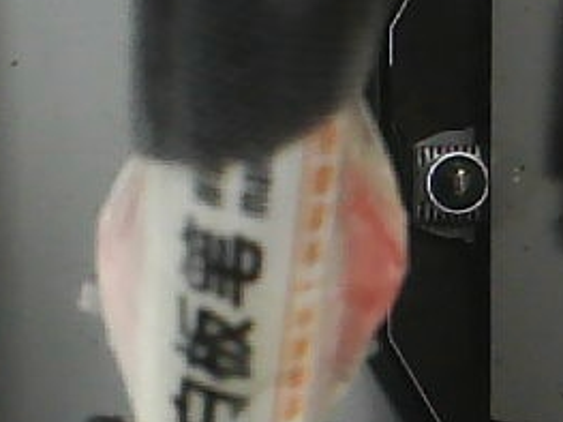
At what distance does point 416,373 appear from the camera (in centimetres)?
91.7

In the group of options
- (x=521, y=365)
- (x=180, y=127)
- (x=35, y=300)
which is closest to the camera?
(x=180, y=127)

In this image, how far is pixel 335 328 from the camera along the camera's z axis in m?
0.098

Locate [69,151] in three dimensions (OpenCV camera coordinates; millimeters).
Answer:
(-212, -60, 1042)

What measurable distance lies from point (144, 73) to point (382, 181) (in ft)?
0.090

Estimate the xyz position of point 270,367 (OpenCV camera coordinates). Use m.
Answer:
(-0.001, 0.013, 0.090)

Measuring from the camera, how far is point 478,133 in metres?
0.884

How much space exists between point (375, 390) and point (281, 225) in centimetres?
98.1

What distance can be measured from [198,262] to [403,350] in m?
0.850

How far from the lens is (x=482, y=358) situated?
0.909m

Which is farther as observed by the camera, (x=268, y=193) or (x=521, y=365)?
(x=521, y=365)

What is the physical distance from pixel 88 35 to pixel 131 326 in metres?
0.981

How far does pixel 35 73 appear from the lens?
3.428 feet

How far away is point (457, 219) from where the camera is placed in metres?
0.879

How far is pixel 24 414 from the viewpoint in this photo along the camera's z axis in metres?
1.040

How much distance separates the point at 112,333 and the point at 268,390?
0.071 ft

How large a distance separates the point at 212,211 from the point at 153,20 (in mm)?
15

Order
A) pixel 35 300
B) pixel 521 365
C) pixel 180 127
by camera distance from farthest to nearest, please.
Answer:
1. pixel 35 300
2. pixel 521 365
3. pixel 180 127

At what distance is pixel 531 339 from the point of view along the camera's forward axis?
2.578 feet

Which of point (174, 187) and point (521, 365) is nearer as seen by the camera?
point (174, 187)

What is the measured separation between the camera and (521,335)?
2.632ft

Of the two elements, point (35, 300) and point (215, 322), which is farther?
point (35, 300)

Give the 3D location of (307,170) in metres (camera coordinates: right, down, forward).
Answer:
(0.002, -0.003, 0.082)
